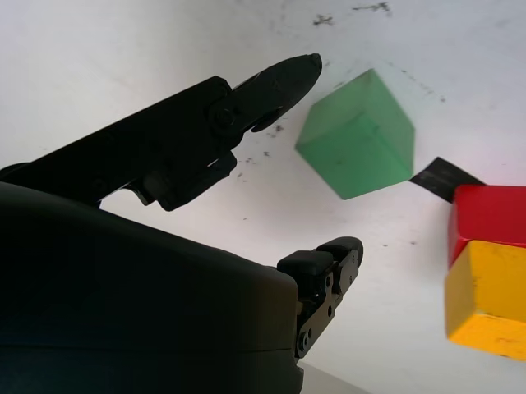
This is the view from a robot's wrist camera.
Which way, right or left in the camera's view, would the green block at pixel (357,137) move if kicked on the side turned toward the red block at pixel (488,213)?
left

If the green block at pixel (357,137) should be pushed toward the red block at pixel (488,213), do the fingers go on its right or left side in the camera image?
left

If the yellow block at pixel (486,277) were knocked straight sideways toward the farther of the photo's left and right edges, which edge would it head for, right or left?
left

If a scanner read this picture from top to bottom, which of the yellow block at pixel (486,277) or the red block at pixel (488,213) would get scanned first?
the red block

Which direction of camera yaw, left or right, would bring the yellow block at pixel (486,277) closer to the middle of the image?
right

